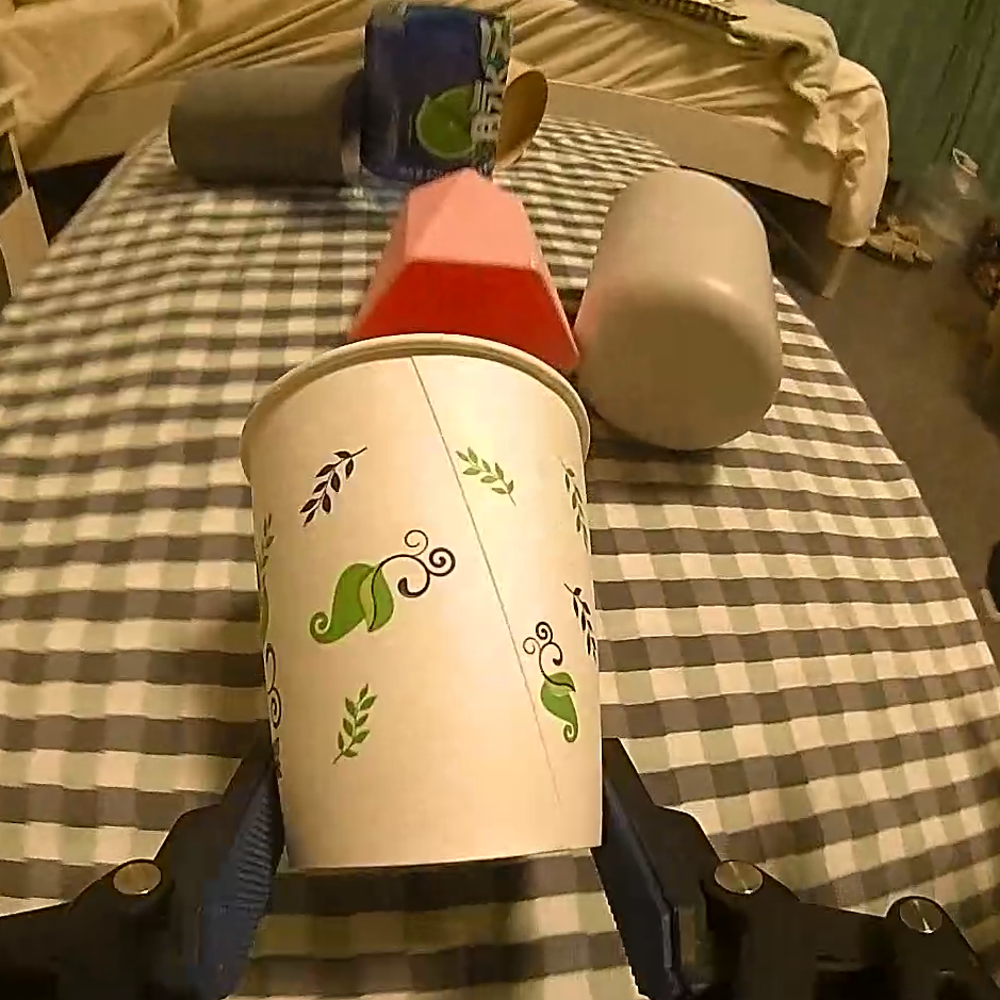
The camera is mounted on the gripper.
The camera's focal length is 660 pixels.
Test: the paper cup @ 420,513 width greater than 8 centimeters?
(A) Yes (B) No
B
